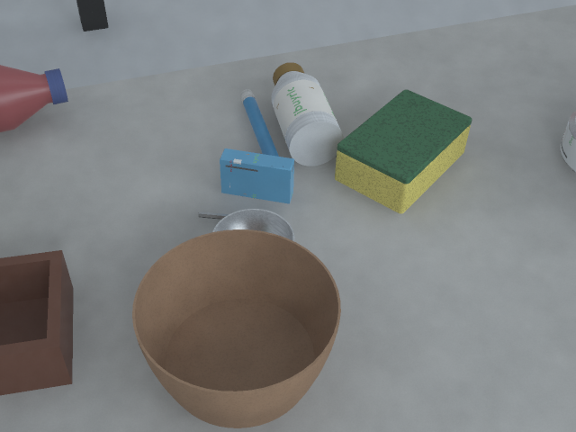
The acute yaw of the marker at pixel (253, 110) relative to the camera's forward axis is 16 deg.
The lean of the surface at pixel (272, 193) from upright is 0 deg.
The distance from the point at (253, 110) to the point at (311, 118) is 3.3 in.
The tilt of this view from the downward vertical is 46 deg.
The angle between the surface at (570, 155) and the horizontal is 90 deg.
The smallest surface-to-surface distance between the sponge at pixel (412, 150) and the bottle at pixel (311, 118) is 0.3 in.
